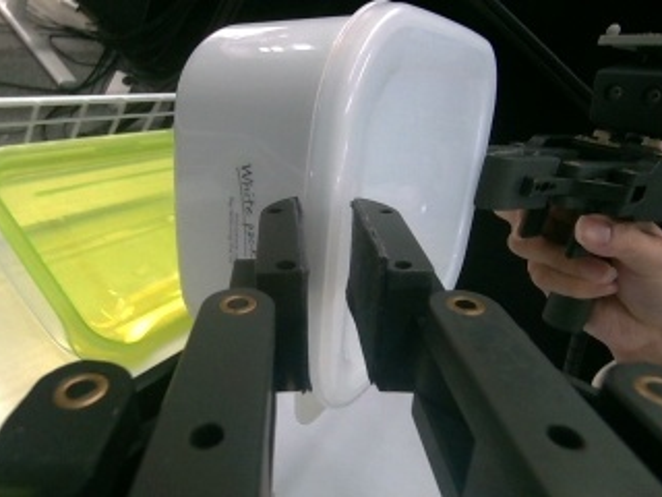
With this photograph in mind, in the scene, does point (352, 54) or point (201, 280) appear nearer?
point (352, 54)

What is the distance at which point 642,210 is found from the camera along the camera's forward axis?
20.8 cm

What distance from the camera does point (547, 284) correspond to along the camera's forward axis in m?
0.27

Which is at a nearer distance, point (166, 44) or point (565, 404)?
point (565, 404)

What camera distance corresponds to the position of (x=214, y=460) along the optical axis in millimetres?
47

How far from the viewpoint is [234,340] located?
66 millimetres

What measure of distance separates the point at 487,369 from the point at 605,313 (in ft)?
0.84

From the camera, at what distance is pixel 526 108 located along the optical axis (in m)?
1.15

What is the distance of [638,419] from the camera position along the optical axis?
58 mm

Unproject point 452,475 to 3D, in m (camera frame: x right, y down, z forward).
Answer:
(0.018, 0.035, 0.070)

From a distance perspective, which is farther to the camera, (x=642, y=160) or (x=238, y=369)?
(x=642, y=160)

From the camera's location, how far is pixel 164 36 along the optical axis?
58.58 inches

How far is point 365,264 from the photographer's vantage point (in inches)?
3.74

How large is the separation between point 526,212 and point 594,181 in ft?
0.16

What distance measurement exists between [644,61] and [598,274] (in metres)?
0.11

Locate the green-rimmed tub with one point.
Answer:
(79, 239)

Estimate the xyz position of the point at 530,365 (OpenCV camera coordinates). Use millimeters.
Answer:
(27, 16, 63)

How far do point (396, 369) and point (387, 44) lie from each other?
0.09 metres
